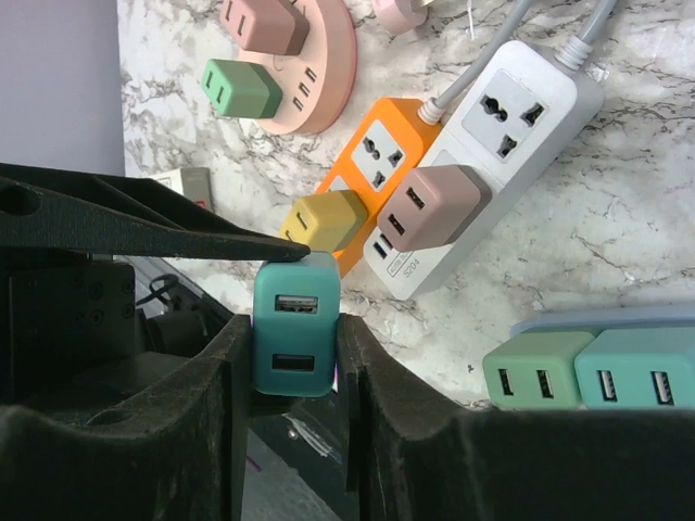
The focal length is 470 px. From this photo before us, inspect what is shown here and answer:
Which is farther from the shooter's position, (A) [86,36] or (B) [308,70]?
(A) [86,36]

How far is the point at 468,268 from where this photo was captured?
30.2 cm

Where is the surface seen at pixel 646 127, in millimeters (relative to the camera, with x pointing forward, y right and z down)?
(223, 137, -61)

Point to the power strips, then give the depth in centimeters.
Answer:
[496, 152], 24.3 centimeters

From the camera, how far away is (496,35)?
0.241 metres

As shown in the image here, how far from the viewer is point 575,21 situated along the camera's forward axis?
235 mm

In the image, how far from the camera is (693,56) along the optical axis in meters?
0.207

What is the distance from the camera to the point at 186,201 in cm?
16.8

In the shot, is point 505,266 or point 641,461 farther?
point 505,266

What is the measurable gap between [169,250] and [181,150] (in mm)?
454

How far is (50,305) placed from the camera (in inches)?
5.94

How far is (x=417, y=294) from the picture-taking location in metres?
0.309

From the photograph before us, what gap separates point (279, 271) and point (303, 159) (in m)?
0.272

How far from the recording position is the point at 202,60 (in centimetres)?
47.5

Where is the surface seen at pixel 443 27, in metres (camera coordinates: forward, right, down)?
(0.284, 0.057, -0.139)

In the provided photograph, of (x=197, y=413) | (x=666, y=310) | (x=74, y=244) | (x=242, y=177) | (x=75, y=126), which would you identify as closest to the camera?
(x=197, y=413)

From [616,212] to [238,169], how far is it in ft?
1.106
